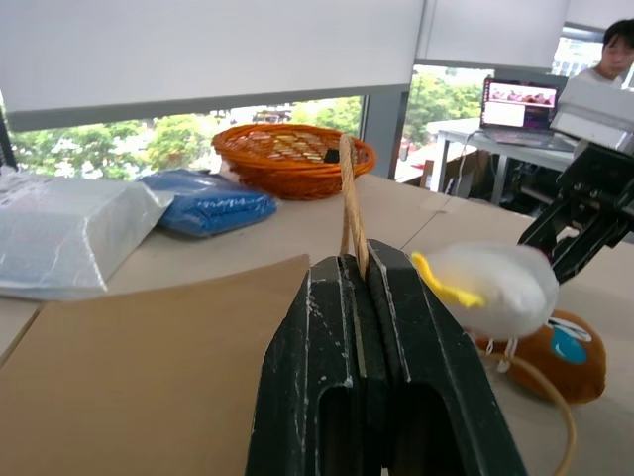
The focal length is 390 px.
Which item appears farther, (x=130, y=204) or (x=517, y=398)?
(x=130, y=204)

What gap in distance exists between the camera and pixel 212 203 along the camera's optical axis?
1.546 ft

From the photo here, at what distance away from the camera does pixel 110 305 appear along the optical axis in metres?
0.35

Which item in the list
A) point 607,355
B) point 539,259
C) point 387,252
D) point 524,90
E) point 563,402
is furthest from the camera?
point 524,90

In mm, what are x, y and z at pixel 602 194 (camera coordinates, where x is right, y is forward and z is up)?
(178, 243, 29)

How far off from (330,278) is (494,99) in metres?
1.49

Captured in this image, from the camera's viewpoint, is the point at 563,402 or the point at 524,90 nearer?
the point at 563,402

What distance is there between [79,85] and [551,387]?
2.382 ft

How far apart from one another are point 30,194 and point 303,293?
42.4 centimetres

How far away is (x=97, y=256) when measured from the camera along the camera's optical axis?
1.212ft

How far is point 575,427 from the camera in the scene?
283 mm

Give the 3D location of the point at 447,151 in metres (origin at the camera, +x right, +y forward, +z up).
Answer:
(0.469, 1.418, 0.324)

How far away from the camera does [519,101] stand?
1.34 m

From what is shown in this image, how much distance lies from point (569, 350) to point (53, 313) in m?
0.42

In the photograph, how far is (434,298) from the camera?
0.225ft

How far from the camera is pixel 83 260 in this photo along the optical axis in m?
0.35

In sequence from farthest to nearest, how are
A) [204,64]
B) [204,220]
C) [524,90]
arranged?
1. [524,90]
2. [204,64]
3. [204,220]

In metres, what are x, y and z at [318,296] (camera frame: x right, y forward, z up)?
(0.000, 0.070, -0.010)

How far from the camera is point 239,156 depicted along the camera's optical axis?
0.56m

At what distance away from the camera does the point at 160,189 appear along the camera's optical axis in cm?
48.8

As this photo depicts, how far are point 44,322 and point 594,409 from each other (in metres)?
0.45

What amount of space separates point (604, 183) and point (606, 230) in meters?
0.04

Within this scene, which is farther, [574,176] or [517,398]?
[517,398]
